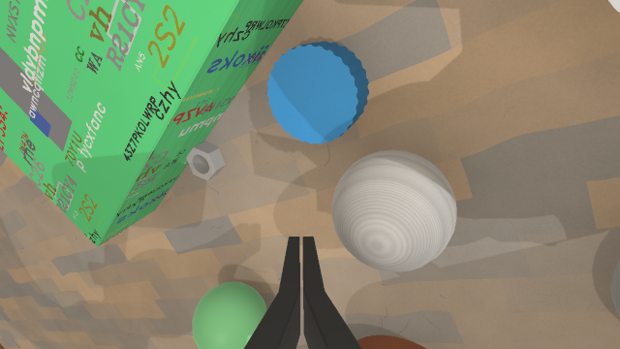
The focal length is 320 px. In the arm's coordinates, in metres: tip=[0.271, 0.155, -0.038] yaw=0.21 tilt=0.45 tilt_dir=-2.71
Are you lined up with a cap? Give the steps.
Cap: at (318, 91)
Spot straight below the gripper: (336, 204)
Error right in the picture ≈ -0.004 m
Error up in the picture ≈ 0.055 m
Picture right, in the arm's axes = (cos(yaw), sin(yaw)) = (cos(0.21), sin(0.21)) = (0.978, 0.208)
Picture up, in the arm's axes = (-sin(yaw), cos(yaw)) = (-0.208, 0.978)
Move = error right * picture right + error up * picture up = -0.004 * (0.978, 0.208) + 0.055 * (-0.208, 0.978) = (-0.015, 0.053) m
New position = tip + move = (0.271, 0.155) + (-0.015, 0.053) = (0.256, 0.208) m
Length of the move = sqrt((-0.015)^2 + 0.053^2) = 0.055 m
Lined up (within 0.02 m)? 0.055 >= 0.02, so no
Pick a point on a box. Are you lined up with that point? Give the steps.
Box: at (121, 94)
Spot straight below the gripper: (336, 204)
Error right in the picture ≈ -0.071 m
Error up in the picture ≈ 0.053 m
Picture right, in the arm's axes = (cos(yaw), sin(yaw)) = (cos(0.21), sin(0.21)) = (0.978, 0.208)
Picture up, in the arm's axes = (-sin(yaw), cos(yaw)) = (-0.208, 0.978)
Move = error right * picture right + error up * picture up = -0.071 * (0.978, 0.208) + 0.053 * (-0.208, 0.978) = (-0.080, 0.037) m
New position = tip + move = (0.271, 0.155) + (-0.080, 0.037) = (0.191, 0.192) m
Length of the move = sqrt((-0.080)^2 + 0.037^2) = 0.088 m
Lined up (within 0.02 m)? 0.088 >= 0.02, so no
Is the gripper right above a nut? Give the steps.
Nut: at (201, 164)
Spot straight below the gripper: (336, 204)
Error right in the picture ≈ -0.074 m
Error up in the picture ≈ 0.009 m
Picture right, in the arm's axes = (cos(yaw), sin(yaw)) = (cos(0.21), sin(0.21)) = (0.978, 0.208)
Picture up, in the arm's axes = (-sin(yaw), cos(yaw)) = (-0.208, 0.978)
Move = error right * picture right + error up * picture up = -0.074 * (0.978, 0.208) + 0.009 * (-0.208, 0.978) = (-0.074, -0.007) m
New position = tip + move = (0.271, 0.155) + (-0.074, -0.007) = (0.197, 0.148) m
Length of the move = sqrt((-0.074)^2 + (-0.007)^2) = 0.074 m
Lined up (within 0.02 m)? 0.074 >= 0.02, so no
